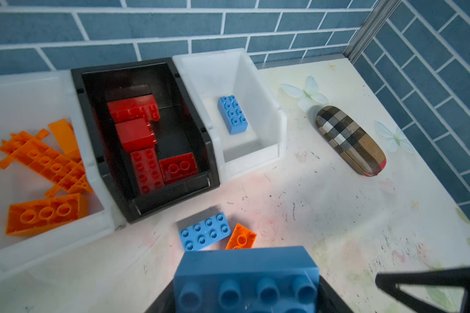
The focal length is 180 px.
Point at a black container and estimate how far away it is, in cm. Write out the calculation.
Pixel: (105, 84)
Edges: (116, 64), (175, 203)
Size in the image = √((175 − 116)² + (203 − 64)²) = 151 px
Real size ≈ 18.4 cm
Depth = focal length × real size ÷ size in the image = 180 × 18.4 ÷ 151 = 21.9 cm
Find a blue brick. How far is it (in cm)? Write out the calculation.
Pixel: (203, 234)
Edges: (182, 243), (227, 223)
Size in the image = √((227 − 182)² + (243 − 223)²) = 49 px
Real size ≈ 6.2 cm
Depth = focal length × real size ÷ size in the image = 180 × 6.2 ÷ 49 = 22.8 cm
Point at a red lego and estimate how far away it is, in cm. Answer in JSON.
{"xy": [136, 134], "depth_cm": 25.4}
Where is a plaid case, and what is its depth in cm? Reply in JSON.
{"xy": [344, 135], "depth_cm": 35.2}
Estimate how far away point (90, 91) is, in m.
0.230
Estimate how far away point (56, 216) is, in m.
0.211
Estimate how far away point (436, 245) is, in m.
0.352
